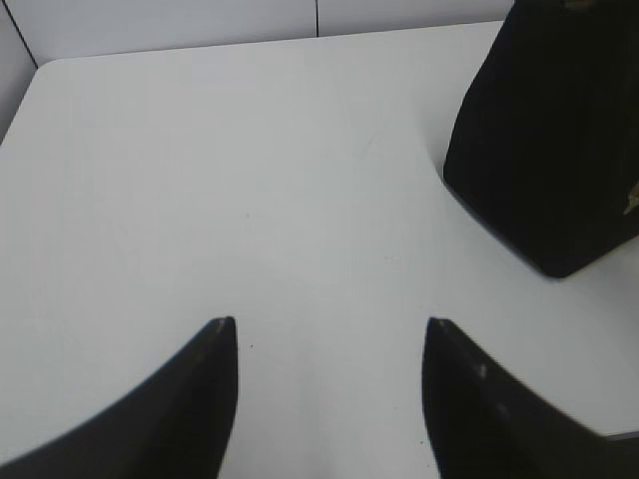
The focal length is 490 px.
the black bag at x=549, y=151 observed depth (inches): 13
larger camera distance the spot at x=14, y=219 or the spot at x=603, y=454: spot at x=14, y=219
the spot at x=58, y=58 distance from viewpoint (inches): 25
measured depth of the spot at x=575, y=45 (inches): 11
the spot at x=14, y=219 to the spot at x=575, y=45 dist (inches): 18
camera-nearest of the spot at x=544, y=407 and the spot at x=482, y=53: spot at x=544, y=407
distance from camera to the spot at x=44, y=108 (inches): 22
